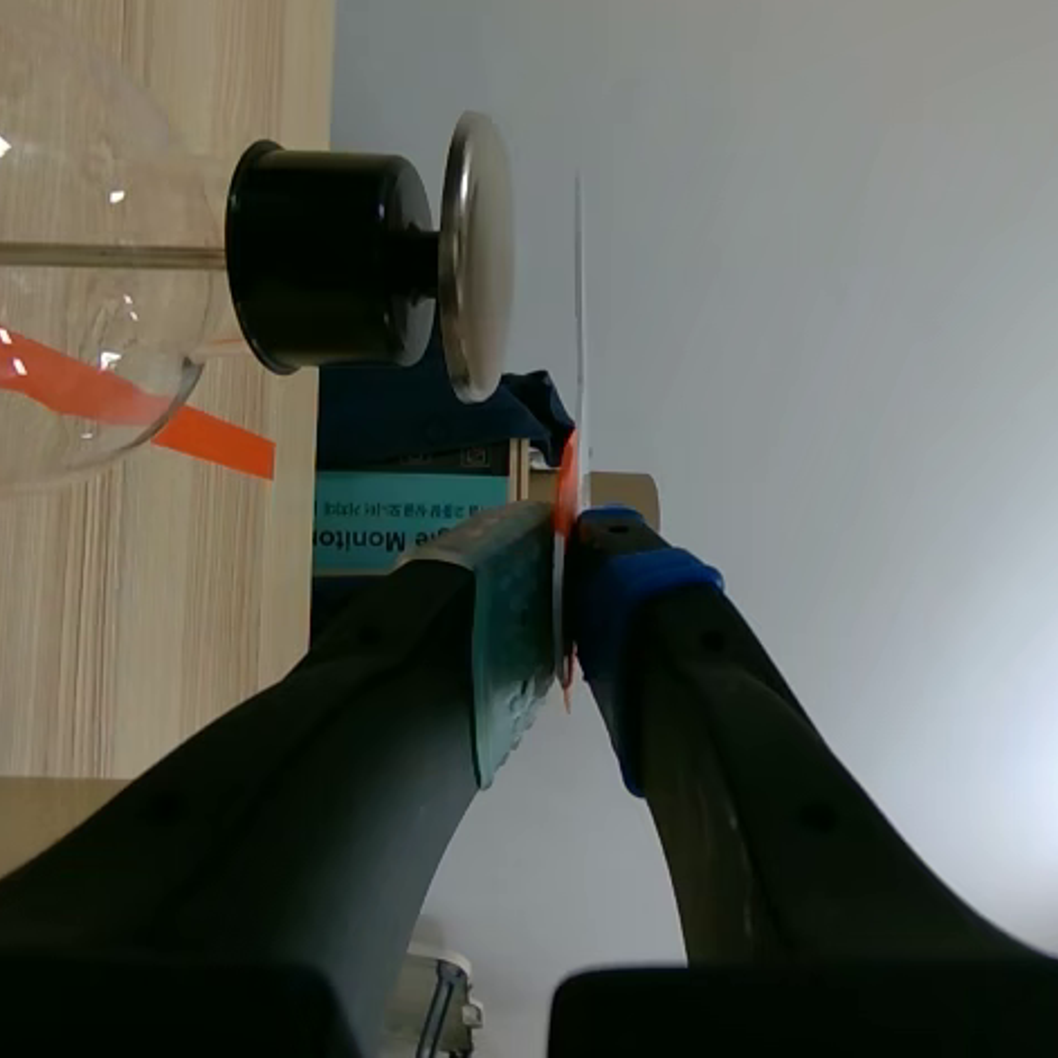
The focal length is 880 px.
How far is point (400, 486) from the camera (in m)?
0.58
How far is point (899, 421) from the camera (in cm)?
109.6
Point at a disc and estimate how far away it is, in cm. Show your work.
Pixel: (475, 254)
Endpoints: (477, 113), (477, 400)
Size in pixels = 400 - 113 = 287 px
Real size ≈ 4.7 cm
Distance = focal length · real size / size in pixels = 880 · 4.7 / 287 = 14.4 cm
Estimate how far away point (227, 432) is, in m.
0.39
